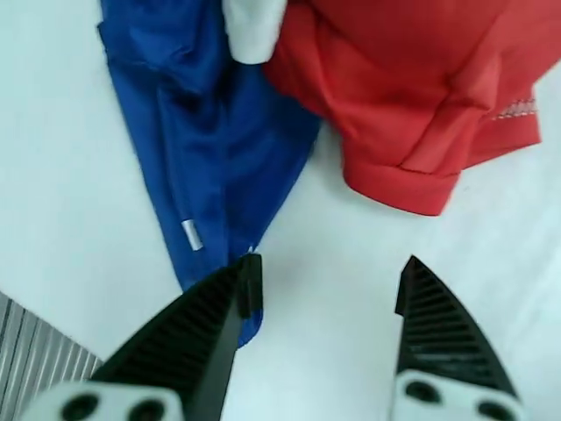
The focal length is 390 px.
[request] Find the real distance, not the image one, between the blue shirt at (202, 149) and the red shirt at (412, 88). No need to be exact.
[reply] 4 inches.
[request] is the blue shirt at (202, 149) closer than 10 inches to the camera
Return a boolean.
[reply] True
[request] Between pixel (212, 235) and the white shirt at (254, 26), how far is it? No need to be exact.
[reply] 4 inches.
[request] Please compare pixel (145, 147) and pixel (495, 150) and say which is nearer to the camera.
[reply] Pixel (495, 150).
[request] Would you say pixel (517, 237) is behind the red shirt at (412, 88), depth-wise, from the camera's view? Return a boolean.
[reply] True
[request] Which is nearer to the camera, would you say: pixel (369, 396) or the white shirt at (254, 26)?
[reply] The white shirt at (254, 26).
